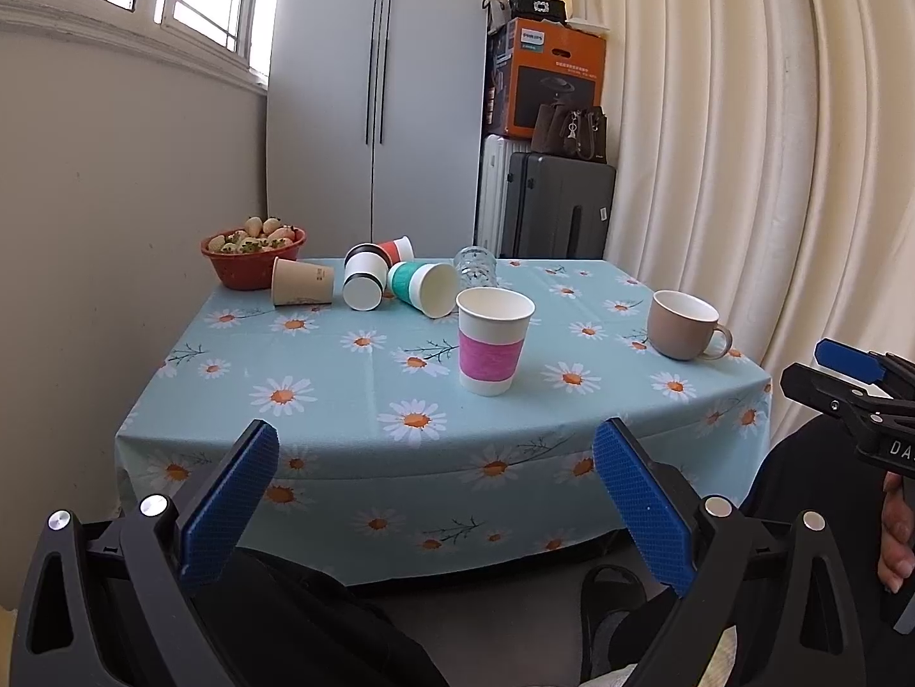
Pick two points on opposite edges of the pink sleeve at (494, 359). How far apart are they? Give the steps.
True span ~ 5.6 cm
Opposite edges: (459, 355), (517, 362)
Apparent span = sqrt((517 - 459)**2 + (362 - 355)**2) = 58 px
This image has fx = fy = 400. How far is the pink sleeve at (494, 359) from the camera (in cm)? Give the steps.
Distance = focal length * true span / apparent span = 400 * 5.6 / 58 = 38.6 cm
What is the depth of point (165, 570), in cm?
4.5
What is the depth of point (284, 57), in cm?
142.0
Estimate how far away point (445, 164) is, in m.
1.783
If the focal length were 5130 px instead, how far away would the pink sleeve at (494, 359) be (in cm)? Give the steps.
Distance = focal length * true span / apparent span = 5130 * 5.6 / 58 = 495.3 cm
